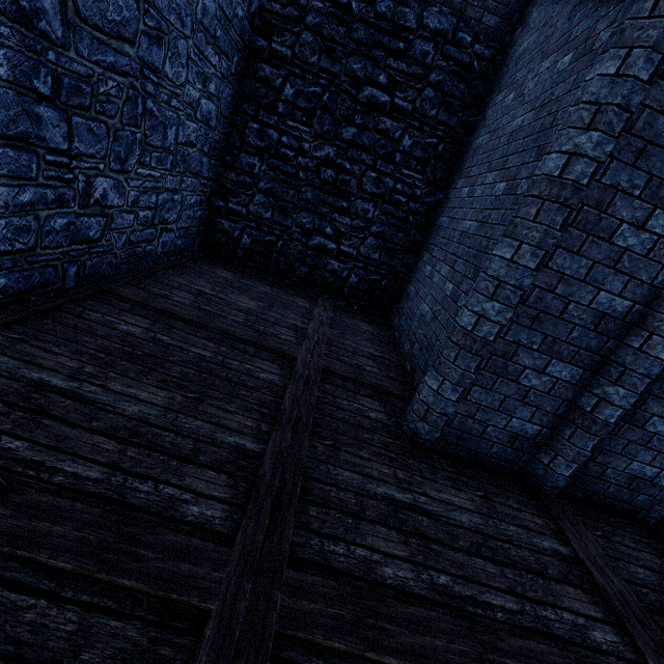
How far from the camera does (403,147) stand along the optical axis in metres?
6.96

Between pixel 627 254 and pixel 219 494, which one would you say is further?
pixel 627 254

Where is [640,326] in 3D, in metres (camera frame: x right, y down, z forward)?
(2.89, -0.05, 3.11)

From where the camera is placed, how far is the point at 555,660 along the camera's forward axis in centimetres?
209

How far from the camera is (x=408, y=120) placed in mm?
6836

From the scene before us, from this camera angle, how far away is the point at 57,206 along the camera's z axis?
11.4 ft

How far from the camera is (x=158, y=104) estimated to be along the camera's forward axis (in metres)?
4.44

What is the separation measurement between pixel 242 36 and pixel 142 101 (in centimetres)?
317

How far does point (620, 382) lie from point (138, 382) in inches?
180

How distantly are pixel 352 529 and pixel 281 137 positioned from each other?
710cm

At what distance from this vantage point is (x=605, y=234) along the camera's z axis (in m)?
2.88

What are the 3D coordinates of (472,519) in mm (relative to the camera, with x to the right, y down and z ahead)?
(1266, 1687, 2990)

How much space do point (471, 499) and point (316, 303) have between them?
183 inches

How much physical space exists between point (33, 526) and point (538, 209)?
13.6 feet

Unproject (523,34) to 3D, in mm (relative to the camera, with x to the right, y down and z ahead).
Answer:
(3401, -5281, 5898)

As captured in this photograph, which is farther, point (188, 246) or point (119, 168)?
point (188, 246)

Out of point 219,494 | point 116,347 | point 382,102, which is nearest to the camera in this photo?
point 219,494

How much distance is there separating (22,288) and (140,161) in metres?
2.24

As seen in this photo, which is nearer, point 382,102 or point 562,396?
point 562,396

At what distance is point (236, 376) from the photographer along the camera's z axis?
11.9 ft

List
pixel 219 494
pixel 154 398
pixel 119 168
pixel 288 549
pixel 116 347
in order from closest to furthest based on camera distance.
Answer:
pixel 288 549 < pixel 219 494 < pixel 154 398 < pixel 116 347 < pixel 119 168

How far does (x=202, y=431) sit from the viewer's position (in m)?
2.77

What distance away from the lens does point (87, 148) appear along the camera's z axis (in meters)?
3.59
